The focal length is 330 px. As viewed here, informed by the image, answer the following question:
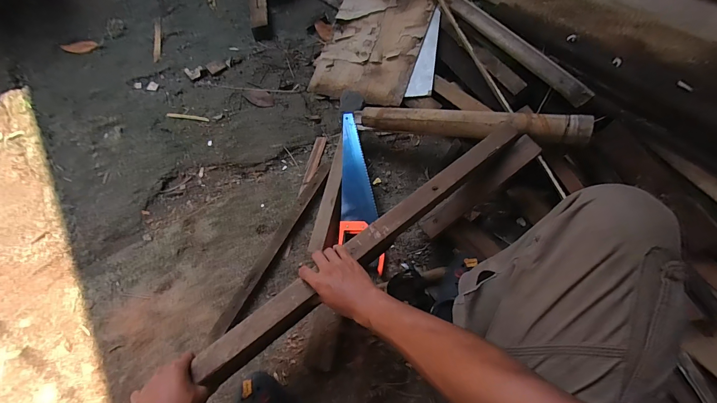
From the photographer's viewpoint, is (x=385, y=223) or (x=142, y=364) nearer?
(x=385, y=223)

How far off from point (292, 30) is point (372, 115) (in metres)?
0.645

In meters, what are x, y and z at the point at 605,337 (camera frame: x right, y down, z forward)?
(0.234, 0.129, 0.314)

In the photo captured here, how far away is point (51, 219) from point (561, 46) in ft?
4.644

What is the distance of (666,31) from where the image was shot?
712 mm

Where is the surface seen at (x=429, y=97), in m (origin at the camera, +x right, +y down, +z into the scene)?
(0.212, -0.310, 0.990)

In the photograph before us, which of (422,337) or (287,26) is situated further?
(287,26)

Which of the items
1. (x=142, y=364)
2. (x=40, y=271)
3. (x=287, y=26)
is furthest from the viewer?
(x=287, y=26)

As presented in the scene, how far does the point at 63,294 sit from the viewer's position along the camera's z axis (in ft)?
2.675

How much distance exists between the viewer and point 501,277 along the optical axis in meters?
0.485

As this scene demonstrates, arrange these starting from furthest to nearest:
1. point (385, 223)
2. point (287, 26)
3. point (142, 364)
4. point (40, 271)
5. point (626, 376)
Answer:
point (287, 26), point (40, 271), point (142, 364), point (385, 223), point (626, 376)

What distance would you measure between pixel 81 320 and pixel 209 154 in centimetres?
52.7

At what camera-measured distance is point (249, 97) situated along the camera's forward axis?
3.636 feet

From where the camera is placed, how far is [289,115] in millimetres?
1076

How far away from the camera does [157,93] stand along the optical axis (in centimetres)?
113.3

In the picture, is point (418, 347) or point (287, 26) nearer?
point (418, 347)

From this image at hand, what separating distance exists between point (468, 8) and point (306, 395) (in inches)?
41.38

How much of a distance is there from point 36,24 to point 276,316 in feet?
5.678

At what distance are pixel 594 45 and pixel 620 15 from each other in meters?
0.079

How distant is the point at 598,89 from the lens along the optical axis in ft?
2.560

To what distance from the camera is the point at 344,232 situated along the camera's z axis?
2.731 ft

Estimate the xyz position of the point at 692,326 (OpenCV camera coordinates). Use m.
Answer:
(0.690, 0.258, 0.683)

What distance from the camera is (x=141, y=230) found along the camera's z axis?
90.3 cm
